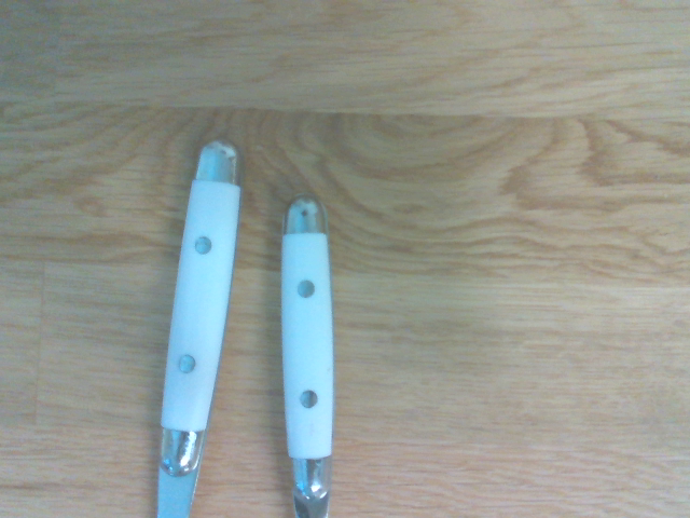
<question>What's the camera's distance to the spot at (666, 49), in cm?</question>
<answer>20.6 cm</answer>
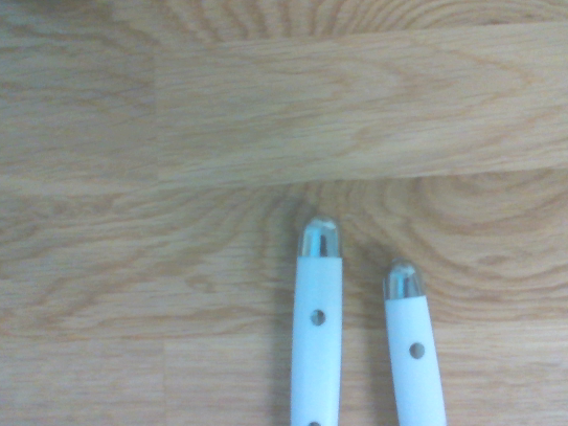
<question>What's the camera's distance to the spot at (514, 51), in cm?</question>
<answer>22.4 cm</answer>
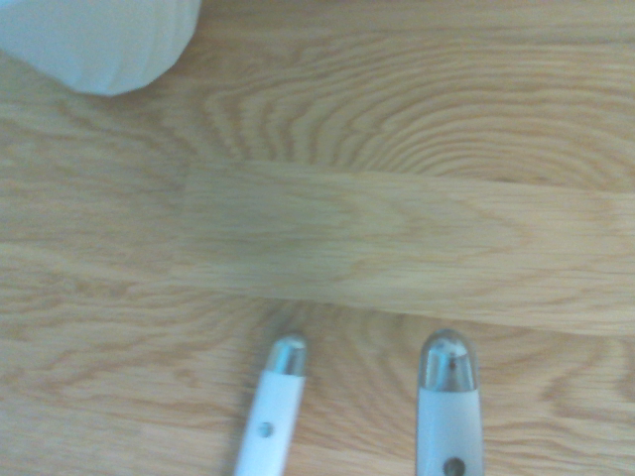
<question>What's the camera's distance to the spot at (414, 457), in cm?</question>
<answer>21.5 cm</answer>
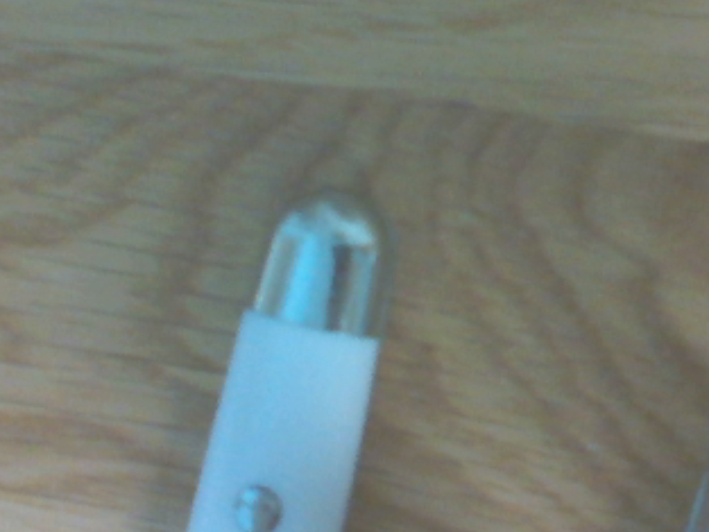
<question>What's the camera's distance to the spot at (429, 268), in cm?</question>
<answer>15.1 cm</answer>
